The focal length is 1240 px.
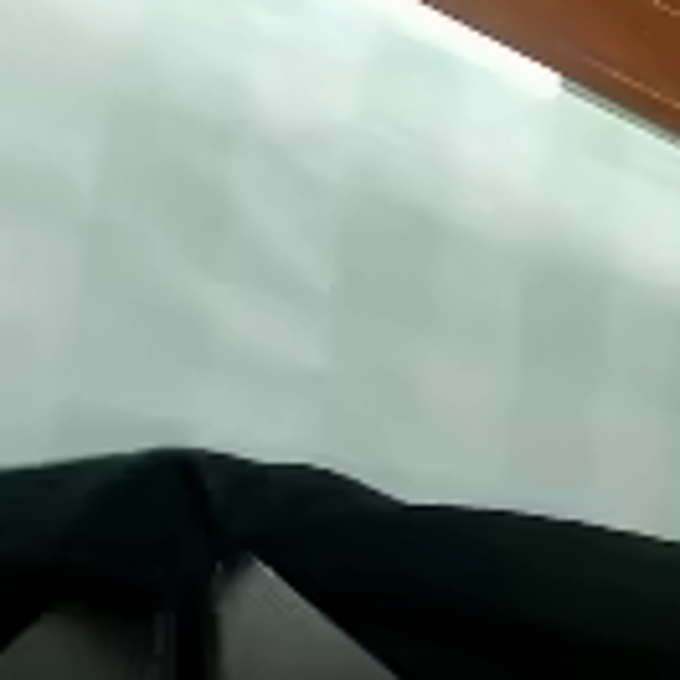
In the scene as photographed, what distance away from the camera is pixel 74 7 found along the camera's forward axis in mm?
305

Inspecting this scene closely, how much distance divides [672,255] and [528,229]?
75 mm

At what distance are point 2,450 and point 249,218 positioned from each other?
3.75 inches

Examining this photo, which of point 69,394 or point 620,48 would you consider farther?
point 620,48

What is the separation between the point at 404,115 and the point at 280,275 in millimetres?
69

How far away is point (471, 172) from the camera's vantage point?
0.391 m

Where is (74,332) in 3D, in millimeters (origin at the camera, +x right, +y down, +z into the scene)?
(-65, -2, 298)

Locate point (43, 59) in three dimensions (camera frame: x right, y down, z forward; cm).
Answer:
(-7.2, -6.9, 29.9)

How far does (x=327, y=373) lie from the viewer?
0.348 metres

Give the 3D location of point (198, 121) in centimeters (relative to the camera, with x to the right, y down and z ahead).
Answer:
(-3.7, -5.8, 32.7)

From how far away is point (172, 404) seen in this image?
0.314 metres

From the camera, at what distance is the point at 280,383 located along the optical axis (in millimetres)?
337

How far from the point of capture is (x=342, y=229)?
356 millimetres

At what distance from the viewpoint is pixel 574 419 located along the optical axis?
413 millimetres

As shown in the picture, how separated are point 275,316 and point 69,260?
0.063 m

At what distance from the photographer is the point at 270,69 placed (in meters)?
0.343

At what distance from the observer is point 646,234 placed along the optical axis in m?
0.445

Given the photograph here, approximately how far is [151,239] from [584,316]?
16.7cm

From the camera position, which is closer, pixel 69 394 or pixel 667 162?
pixel 69 394

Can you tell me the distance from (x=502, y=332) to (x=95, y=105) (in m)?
0.153
